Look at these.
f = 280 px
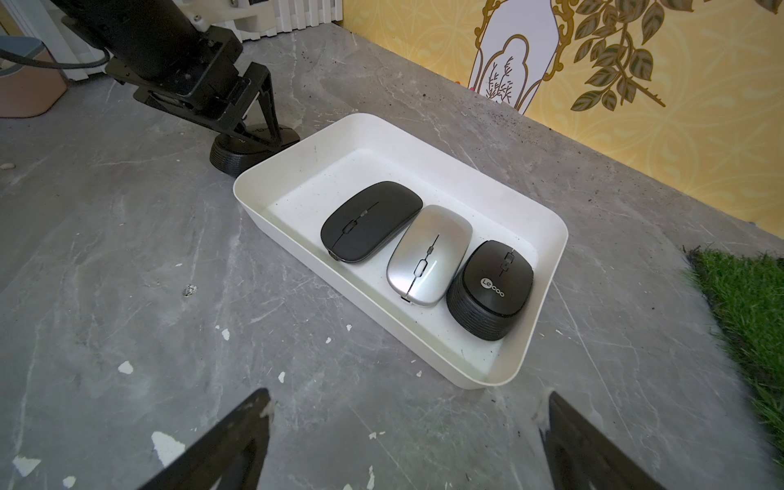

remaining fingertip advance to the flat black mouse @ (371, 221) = 0.188 m
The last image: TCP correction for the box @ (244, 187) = left: 0.144 m, up: 0.019 m
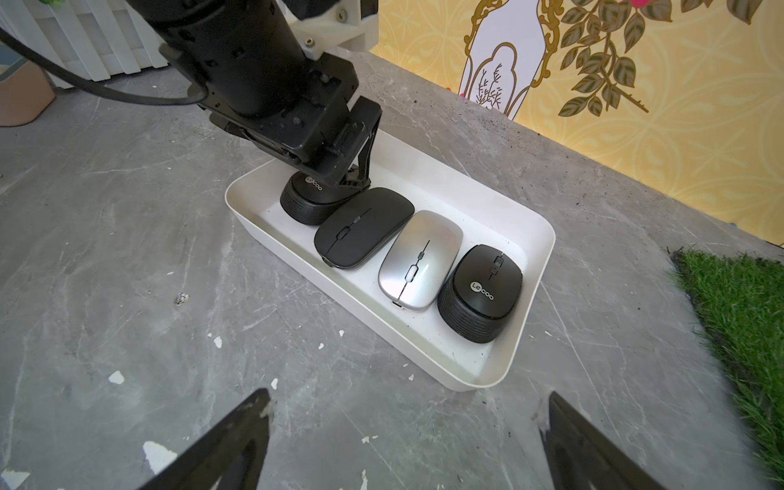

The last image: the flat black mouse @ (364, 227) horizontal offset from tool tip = left: 0.033 m
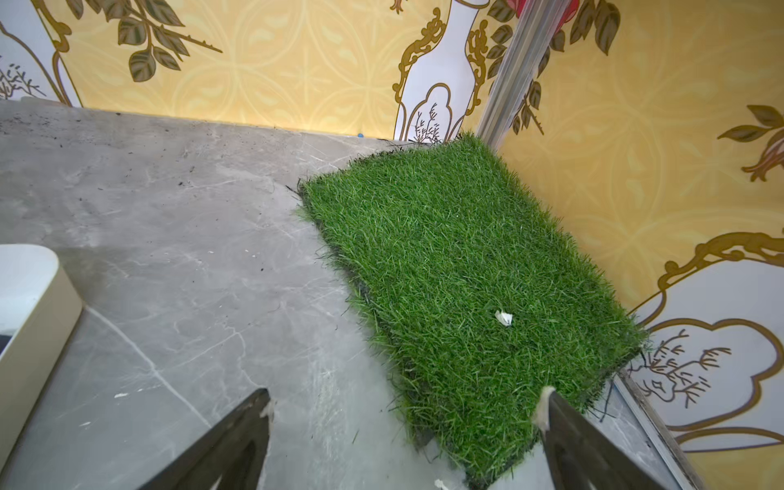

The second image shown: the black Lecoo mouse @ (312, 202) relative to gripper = left: 0.084 m, up: 0.003 m, forward: 0.196 m
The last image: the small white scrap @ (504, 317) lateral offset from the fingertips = right: 0.095 m
